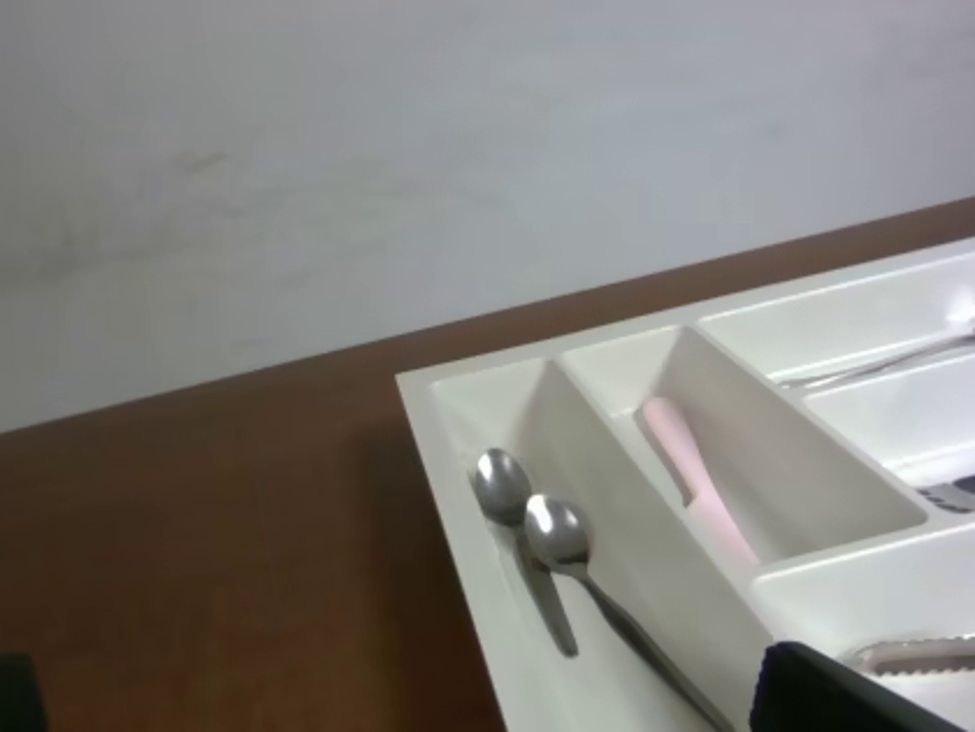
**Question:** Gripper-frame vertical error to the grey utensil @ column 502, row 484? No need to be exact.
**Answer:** The TCP, moving up or down in the gripper's frame to center on the grey utensil @ column 502, row 484, needs to go 0.13 meters down.

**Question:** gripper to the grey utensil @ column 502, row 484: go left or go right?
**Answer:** For the grey utensil @ column 502, row 484, it's right.

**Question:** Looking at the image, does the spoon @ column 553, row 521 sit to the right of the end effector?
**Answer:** Yep

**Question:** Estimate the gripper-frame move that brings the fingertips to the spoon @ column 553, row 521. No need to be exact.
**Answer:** The hand-frame displacement from the fingertips to the spoon @ column 553, row 521 is 0.07 meters right, 0.13 meters down and 0.23 meters forward.

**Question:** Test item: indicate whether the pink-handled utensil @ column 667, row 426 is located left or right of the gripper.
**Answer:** Right, judging by the image.

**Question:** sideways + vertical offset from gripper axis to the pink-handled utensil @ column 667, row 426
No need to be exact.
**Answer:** The gripper should go 0.15 meters right and 0.12 meters down.

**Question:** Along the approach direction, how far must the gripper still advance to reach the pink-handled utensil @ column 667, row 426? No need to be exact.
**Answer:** Something like 0.31 meters.

